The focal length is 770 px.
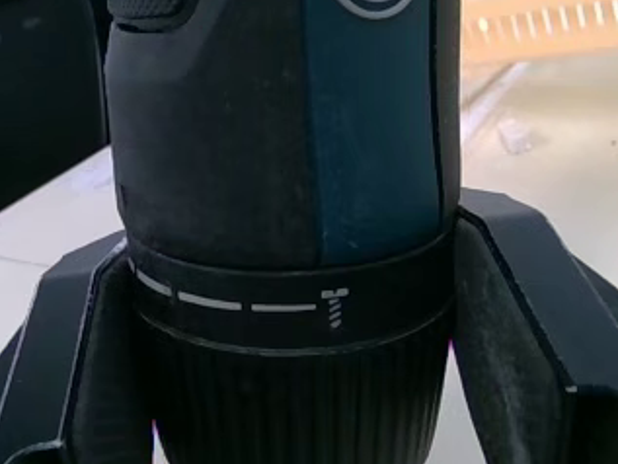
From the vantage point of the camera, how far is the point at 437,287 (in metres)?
0.083

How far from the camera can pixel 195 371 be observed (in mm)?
80

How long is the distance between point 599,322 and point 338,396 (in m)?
0.026

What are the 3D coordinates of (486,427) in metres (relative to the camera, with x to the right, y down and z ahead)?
(0.018, 0.020, 0.084)

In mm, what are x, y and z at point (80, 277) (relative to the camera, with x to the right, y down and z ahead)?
(-24, 5, 79)

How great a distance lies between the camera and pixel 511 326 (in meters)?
0.072

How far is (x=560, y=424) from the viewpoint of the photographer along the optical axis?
6.5 centimetres

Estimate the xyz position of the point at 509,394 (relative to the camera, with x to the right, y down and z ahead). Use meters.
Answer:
(0.018, 0.015, 0.074)

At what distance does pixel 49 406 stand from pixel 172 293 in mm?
19

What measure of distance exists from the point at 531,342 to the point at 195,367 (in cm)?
3.3

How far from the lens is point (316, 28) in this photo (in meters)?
0.067

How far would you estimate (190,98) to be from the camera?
70 mm

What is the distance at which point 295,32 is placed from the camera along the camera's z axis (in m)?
0.067

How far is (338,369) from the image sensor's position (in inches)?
3.08

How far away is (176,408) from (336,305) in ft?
0.077

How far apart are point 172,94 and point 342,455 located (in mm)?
42

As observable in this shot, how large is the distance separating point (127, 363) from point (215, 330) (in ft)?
0.040

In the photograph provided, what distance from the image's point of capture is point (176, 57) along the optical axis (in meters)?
0.069
